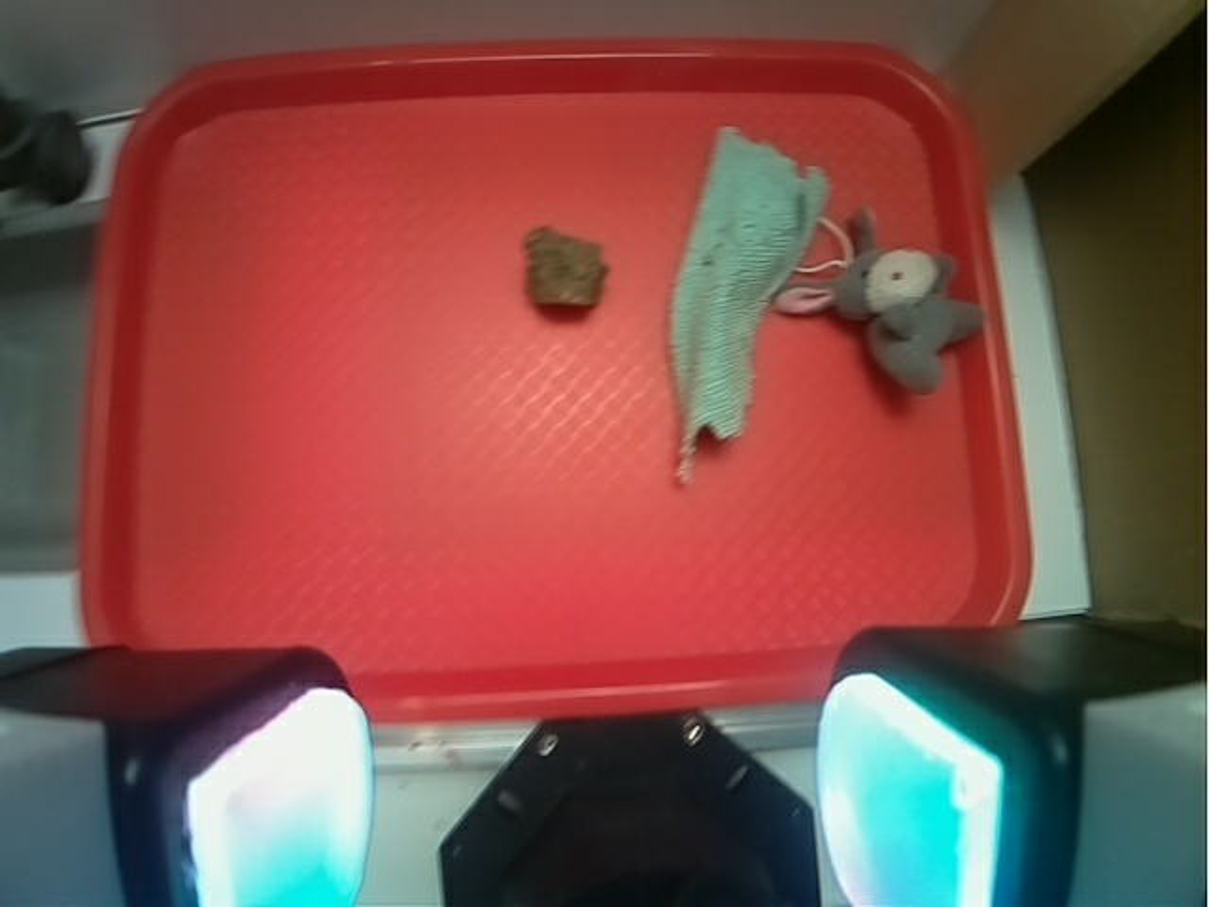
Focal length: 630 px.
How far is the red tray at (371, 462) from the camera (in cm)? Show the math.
Actual span ≈ 39.8 cm
Edge pixels: (90, 393), (1008, 366)
Span in pixels = sqrt((1008 - 90)^2 + (393 - 366)^2) = 918 px
Depth = focal length * actual span / span in pixels = 630 * 39.8 / 918 = 27.3 cm
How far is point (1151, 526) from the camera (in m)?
0.237
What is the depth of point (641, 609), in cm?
26.3
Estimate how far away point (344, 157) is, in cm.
28.3
